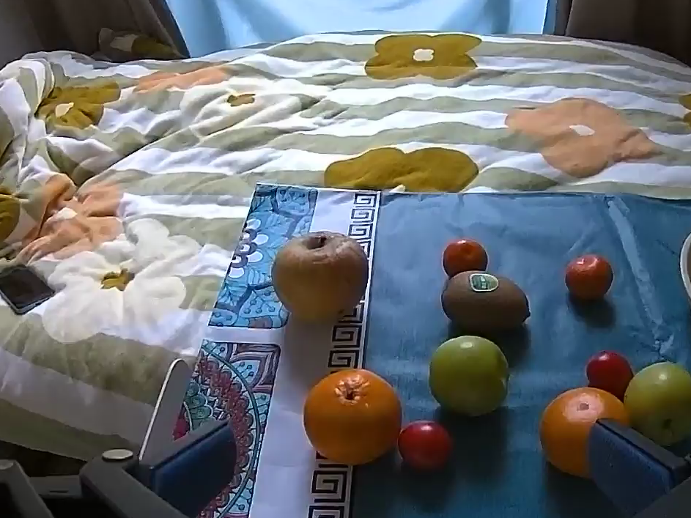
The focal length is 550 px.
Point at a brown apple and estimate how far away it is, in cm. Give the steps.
Location: (320, 271)
Opposite edges: (272, 276), (367, 276)
Size in pixels = 367 - 272 = 95 px
Real size ~ 7.1 cm
Distance from the camera = focal length * real size / size in pixels = 550 * 7.1 / 95 = 41.1 cm
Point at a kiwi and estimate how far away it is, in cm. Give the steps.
Location: (479, 300)
Opposite edges: (442, 301), (527, 301)
Size in pixels = 527 - 442 = 85 px
Real size ~ 6.5 cm
Distance from the camera = focal length * real size / size in pixels = 550 * 6.5 / 85 = 42.1 cm
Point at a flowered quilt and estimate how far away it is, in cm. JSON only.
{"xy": [113, 178], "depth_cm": 94.8}
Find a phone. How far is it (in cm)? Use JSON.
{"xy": [19, 284], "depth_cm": 74.1}
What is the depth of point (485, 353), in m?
0.346
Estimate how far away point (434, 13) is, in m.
1.555
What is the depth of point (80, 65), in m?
1.220
